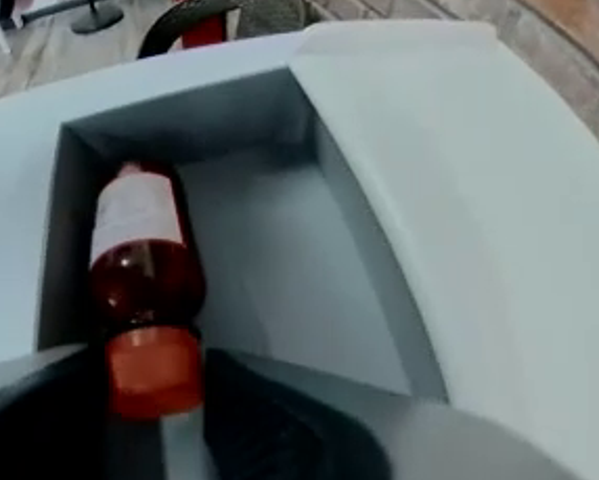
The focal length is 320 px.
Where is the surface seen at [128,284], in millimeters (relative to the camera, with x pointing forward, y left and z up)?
(98, 57, -17)

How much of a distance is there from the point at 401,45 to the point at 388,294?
126 millimetres

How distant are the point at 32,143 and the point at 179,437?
0.23 m

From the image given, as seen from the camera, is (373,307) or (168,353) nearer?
(168,353)

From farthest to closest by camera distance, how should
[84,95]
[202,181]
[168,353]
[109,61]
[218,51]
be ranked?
[109,61] → [218,51] → [84,95] → [202,181] → [168,353]

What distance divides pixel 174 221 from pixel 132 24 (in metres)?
2.19

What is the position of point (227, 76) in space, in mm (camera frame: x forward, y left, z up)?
(143, 31, 81)

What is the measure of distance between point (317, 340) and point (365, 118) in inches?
3.82

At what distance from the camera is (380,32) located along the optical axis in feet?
0.53

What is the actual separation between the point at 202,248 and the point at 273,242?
0.122 feet

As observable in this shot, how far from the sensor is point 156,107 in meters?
0.14

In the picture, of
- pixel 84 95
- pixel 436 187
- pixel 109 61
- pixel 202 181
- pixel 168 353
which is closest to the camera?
pixel 168 353

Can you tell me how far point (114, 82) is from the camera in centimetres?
21.8

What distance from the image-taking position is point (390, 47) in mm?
160

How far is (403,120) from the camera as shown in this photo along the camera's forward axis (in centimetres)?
13.3

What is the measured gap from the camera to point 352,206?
0.530ft

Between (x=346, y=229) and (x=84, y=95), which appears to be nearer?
(x=346, y=229)

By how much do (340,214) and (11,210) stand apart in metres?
0.20

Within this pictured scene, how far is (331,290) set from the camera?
16.2cm

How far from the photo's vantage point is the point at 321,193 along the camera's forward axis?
185 millimetres

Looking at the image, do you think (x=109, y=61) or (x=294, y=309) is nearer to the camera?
(x=294, y=309)

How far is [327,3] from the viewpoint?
21.60 inches

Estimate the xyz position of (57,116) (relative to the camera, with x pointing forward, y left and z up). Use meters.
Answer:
(0.191, 0.190, 0.101)
